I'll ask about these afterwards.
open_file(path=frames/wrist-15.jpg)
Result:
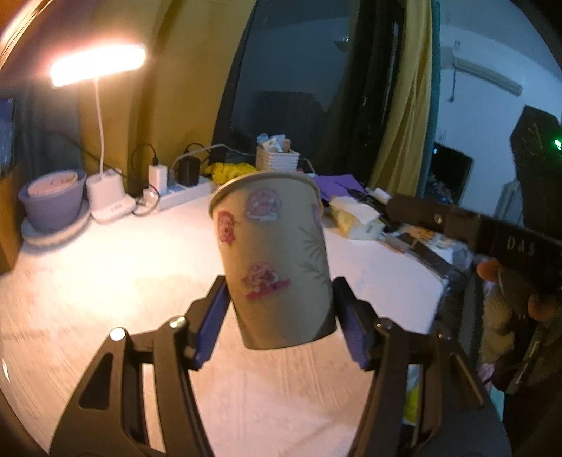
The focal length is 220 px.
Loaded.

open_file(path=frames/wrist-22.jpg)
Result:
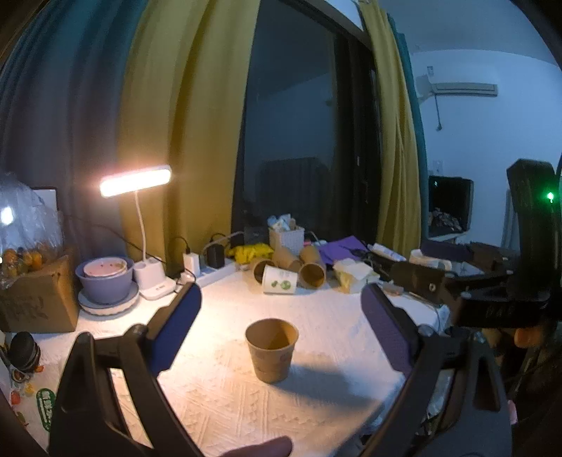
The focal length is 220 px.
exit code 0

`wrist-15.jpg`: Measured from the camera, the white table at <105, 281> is 20.9cm away.
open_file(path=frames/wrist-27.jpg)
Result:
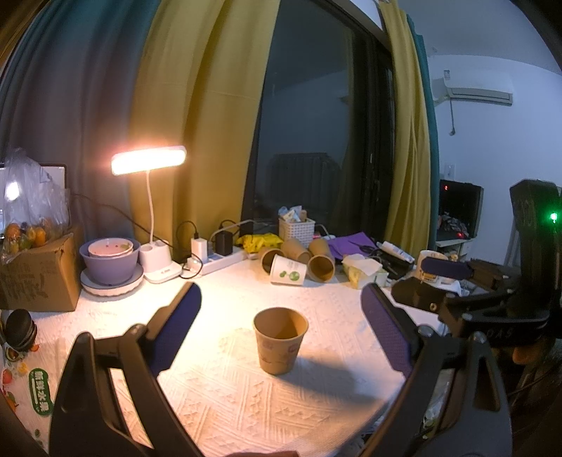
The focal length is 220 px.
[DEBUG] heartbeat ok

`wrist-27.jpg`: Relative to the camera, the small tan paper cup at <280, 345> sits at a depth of 22.9cm.
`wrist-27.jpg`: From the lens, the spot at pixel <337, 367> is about 26.6cm away.
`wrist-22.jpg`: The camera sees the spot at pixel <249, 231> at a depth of 79.6cm.
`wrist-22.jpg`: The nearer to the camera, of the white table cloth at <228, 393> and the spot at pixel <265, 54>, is the white table cloth at <228, 393>.
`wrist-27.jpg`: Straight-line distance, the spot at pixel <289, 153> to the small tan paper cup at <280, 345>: 77.0cm.
